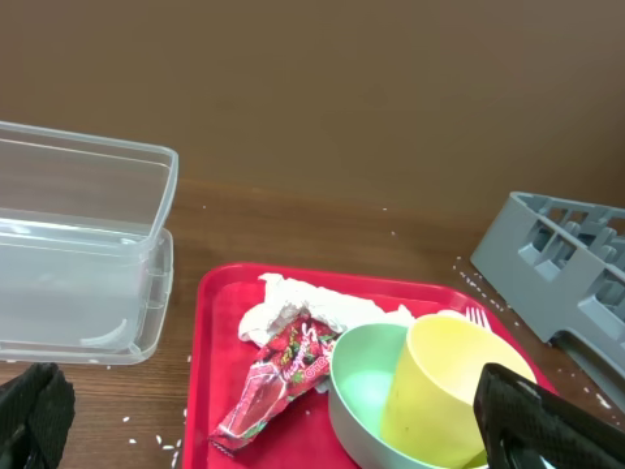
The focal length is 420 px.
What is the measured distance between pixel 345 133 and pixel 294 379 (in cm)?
39.7

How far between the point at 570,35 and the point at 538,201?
0.245 m

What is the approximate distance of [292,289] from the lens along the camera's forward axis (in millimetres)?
346

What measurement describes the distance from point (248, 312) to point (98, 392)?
12.7 cm

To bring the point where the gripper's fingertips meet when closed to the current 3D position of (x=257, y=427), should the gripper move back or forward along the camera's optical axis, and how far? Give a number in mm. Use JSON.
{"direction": "forward", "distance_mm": 166}

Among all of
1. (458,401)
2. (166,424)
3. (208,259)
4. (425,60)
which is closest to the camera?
(458,401)

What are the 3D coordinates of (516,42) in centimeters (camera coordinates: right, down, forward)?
(27.5, -26.1, 59.7)

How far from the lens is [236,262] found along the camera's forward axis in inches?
17.55

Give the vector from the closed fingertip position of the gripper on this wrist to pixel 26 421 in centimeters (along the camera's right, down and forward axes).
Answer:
(-4.4, 0.1, -2.0)

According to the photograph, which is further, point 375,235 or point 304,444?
point 375,235

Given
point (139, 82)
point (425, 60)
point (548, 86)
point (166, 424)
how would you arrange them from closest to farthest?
point (166, 424) < point (139, 82) < point (425, 60) < point (548, 86)

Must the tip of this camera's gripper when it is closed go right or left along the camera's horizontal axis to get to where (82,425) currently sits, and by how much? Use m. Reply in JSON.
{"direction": "left", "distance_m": 0.133}

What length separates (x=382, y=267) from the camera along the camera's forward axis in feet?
1.679

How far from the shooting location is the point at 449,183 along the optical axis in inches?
27.10

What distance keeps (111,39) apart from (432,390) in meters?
0.507

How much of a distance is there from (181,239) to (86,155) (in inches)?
5.11

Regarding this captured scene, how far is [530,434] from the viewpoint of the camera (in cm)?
7.9

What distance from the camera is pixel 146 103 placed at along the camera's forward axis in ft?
1.740

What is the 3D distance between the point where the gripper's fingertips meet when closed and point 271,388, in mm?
211

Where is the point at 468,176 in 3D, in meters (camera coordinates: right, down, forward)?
(0.243, -0.091, 0.689)

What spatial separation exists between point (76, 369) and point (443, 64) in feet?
1.854

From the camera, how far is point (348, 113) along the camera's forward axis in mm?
596

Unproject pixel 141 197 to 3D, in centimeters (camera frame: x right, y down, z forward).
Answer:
(-17.4, -3.8, 41.4)

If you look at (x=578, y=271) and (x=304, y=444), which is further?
(x=578, y=271)

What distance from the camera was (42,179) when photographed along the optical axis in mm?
388

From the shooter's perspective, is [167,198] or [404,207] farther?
[404,207]

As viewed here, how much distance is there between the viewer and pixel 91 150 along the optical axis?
37.9 centimetres
